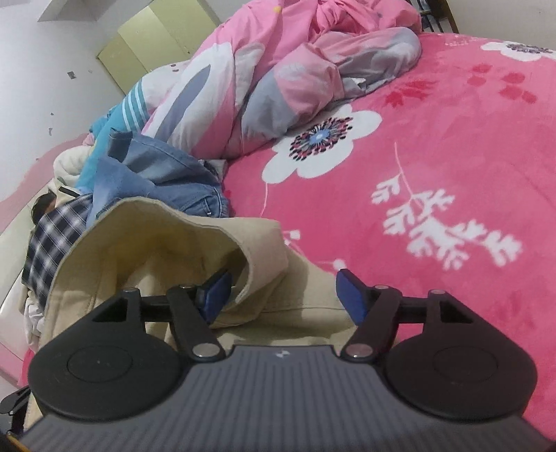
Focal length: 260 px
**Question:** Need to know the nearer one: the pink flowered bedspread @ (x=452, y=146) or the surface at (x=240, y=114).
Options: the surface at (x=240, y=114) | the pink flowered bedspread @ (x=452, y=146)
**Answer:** the pink flowered bedspread @ (x=452, y=146)

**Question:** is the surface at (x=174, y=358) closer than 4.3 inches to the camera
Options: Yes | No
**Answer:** Yes

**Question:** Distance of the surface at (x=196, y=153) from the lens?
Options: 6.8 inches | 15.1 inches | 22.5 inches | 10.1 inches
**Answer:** 22.5 inches

